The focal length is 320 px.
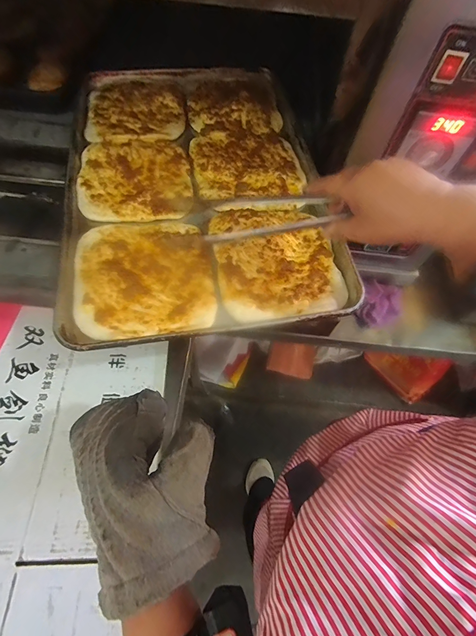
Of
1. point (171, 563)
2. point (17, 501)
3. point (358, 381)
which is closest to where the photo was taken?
point (171, 563)

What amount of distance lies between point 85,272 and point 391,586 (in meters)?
0.443

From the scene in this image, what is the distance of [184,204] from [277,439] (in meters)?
1.013

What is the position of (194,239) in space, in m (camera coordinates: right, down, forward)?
(-0.066, -0.119, 0.480)

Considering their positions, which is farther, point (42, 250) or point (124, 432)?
point (42, 250)

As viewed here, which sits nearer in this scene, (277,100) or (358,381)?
(277,100)

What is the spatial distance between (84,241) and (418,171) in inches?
16.69

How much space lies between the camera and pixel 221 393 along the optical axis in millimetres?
1183

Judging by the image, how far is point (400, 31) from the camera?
1.196 feet

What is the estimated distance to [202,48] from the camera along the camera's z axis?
0.753m

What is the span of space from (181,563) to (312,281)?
0.354m

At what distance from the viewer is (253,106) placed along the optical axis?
61.0 centimetres

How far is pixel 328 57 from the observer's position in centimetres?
60.6

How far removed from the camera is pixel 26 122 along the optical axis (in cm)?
61.0

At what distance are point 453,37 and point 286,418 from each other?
116.8 cm

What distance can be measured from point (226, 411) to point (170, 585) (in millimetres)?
928

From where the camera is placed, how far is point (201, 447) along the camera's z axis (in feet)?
0.984

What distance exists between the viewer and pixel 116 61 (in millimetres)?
757

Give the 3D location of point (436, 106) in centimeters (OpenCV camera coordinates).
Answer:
(25.7, -27.2, 41.1)

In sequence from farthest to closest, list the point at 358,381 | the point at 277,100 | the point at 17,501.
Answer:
the point at 358,381 > the point at 277,100 > the point at 17,501

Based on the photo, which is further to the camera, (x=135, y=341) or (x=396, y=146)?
(x=396, y=146)

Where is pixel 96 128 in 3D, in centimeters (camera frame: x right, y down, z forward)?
(-25.8, -34.6, 58.1)

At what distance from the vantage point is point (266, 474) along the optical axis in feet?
3.826
